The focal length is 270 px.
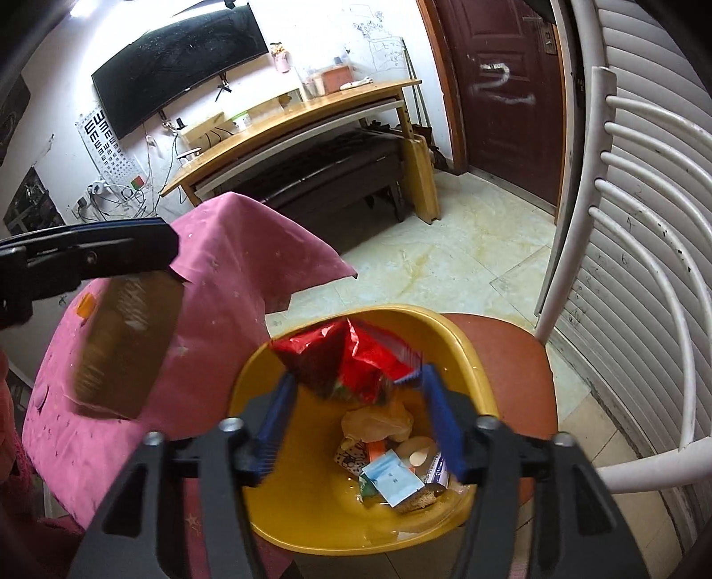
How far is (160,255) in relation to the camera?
0.086 m

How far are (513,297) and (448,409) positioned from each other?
1.044m

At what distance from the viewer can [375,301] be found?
113.5 cm

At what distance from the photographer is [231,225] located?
0.281 m

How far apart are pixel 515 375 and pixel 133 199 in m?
1.949

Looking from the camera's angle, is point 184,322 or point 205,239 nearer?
point 184,322

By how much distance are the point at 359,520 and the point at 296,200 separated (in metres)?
1.087

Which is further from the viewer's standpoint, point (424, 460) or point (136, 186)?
point (136, 186)

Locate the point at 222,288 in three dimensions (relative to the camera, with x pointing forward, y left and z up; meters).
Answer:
(0.235, 0.127, 0.014)

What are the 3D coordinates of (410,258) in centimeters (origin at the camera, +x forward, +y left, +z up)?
(124.0, -24.6, 20.5)

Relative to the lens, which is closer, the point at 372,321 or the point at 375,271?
the point at 372,321

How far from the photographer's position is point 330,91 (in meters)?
1.175

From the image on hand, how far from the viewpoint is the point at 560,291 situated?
0.321m

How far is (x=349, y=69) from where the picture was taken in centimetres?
111.1

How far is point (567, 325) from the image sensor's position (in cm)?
65.2

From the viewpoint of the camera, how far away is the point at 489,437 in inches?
2.59

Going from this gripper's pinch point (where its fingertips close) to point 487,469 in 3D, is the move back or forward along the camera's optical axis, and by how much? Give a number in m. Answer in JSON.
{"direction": "back", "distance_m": 0.074}

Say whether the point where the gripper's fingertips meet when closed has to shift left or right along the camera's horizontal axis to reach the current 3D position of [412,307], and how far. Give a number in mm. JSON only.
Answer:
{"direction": "right", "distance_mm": 49}

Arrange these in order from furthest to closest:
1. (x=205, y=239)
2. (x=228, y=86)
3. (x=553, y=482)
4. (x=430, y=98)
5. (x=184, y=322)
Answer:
1. (x=430, y=98)
2. (x=228, y=86)
3. (x=205, y=239)
4. (x=184, y=322)
5. (x=553, y=482)

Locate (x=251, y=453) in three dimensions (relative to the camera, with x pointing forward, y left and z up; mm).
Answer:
(67, 31, -44)

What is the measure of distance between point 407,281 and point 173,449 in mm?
1136

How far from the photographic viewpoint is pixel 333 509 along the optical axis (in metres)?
0.305

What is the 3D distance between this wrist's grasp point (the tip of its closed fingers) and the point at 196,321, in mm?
148

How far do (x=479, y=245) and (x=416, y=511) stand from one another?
1163 millimetres

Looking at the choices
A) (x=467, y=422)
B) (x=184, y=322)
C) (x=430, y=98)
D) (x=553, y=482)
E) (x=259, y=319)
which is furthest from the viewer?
(x=430, y=98)

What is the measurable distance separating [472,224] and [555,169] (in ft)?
1.838

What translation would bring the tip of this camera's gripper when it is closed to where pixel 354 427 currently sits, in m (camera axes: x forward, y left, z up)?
(0.237, 0.005, -0.143)
